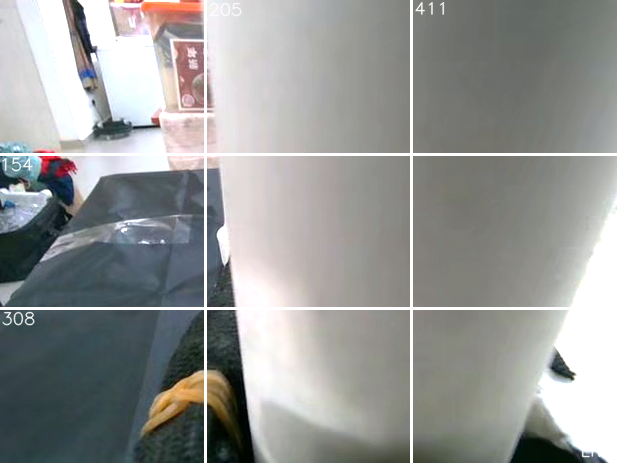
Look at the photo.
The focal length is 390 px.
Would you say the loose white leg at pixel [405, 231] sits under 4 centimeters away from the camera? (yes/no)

no

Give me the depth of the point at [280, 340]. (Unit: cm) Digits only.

6.5

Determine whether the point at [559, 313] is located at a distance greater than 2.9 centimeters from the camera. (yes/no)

yes

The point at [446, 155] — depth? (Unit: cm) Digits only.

4.9

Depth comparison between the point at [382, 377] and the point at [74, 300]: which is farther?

point at [74, 300]

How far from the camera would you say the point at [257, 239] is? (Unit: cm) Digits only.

6.0

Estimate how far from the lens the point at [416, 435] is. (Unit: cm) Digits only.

6.6

